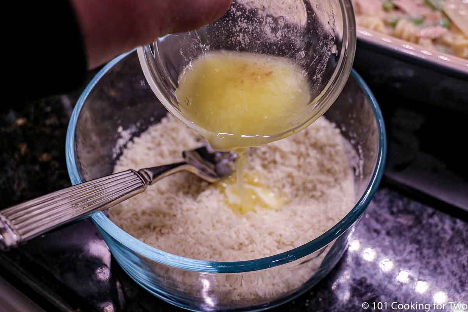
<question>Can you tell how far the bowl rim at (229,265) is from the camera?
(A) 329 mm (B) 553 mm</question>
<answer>(A) 329 mm</answer>
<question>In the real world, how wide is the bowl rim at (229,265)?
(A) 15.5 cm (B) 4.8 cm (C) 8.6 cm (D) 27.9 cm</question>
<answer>(A) 15.5 cm</answer>
